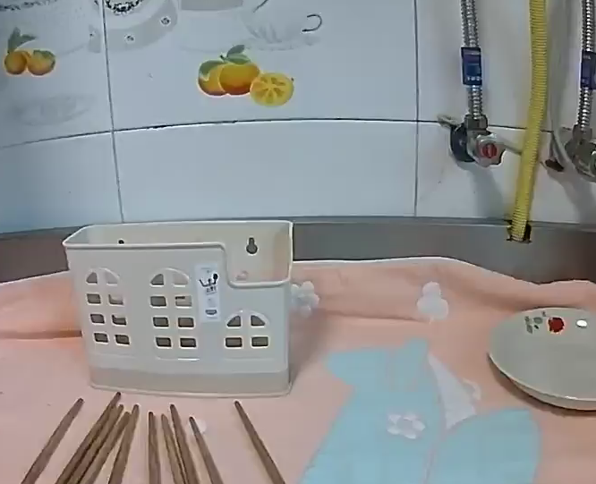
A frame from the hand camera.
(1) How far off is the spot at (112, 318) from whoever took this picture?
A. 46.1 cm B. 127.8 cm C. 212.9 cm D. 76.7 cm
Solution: A
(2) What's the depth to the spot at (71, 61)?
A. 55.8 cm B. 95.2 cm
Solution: A
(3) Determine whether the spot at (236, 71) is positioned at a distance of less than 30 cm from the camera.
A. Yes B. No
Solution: B
